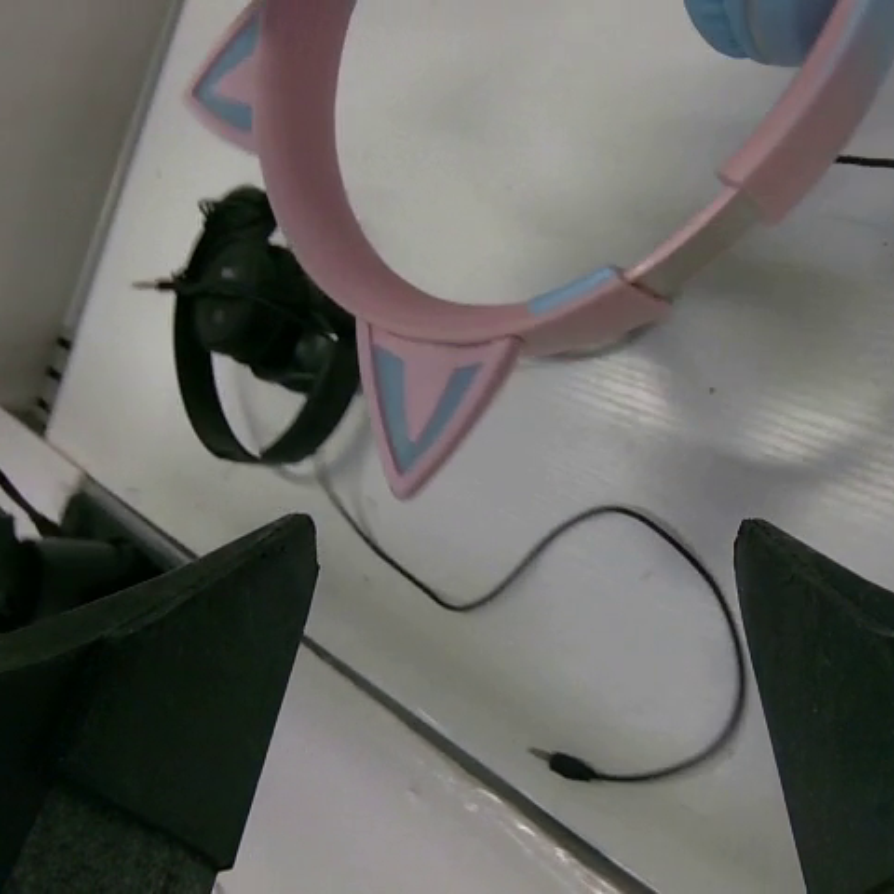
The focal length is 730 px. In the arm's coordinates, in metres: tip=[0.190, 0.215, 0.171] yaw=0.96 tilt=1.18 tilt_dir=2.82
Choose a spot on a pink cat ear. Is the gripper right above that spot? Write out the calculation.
Pink cat ear: at (429, 392)
Where the gripper would land: (772, 568)
Offset right in the picture ≈ -0.032 m
Offset up in the picture ≈ 0.037 m
Picture right, in the arm's axes = (cos(yaw), sin(yaw)) = (cos(0.96), sin(0.96)) = (0.574, 0.819)
Picture up, in the arm's axes = (-sin(yaw), cos(yaw)) = (-0.819, 0.574)
Move = offset right × picture right + offset up × picture up = -0.032 × (0.574, 0.819) + 0.037 × (-0.819, 0.574) = (-0.049, -0.005) m
Goal = tip + move = (0.190, 0.215) + (-0.049, -0.005) = (0.141, 0.210) m
Distance to move = √((-0.049)² + (-0.005)²) = 0.049 m
Lined up (within 0.02 m)? 0.049 ≥ 0.02, so no
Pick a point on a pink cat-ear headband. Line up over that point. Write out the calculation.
Pink cat-ear headband: at (436, 354)
Where the gripper would land: (772, 568)
Offset right in the picture ≈ -0.030 m
Offset up in the picture ≈ 0.046 m
Picture right, in the arm's axes = (cos(yaw), sin(yaw)) = (cos(0.96), sin(0.96)) = (0.574, 0.819)
Picture up, in the arm's axes = (-sin(yaw), cos(yaw)) = (-0.819, 0.574)
Move = offset right × picture right + offset up × picture up = -0.030 × (0.574, 0.819) + 0.046 × (-0.819, 0.574) = (-0.055, 0.002) m
Goal = tip + move = (0.190, 0.215) + (-0.055, 0.002) = (0.135, 0.217) m
Distance to move = √((-0.055)² + 0.002²) = 0.055 m
Lined up before the move (within 0.02 m)? 0.055 ≥ 0.02, so no
